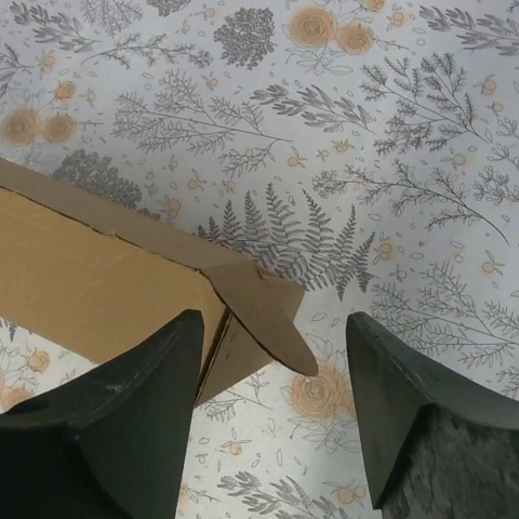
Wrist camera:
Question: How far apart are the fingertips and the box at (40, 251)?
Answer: 122 millimeters.

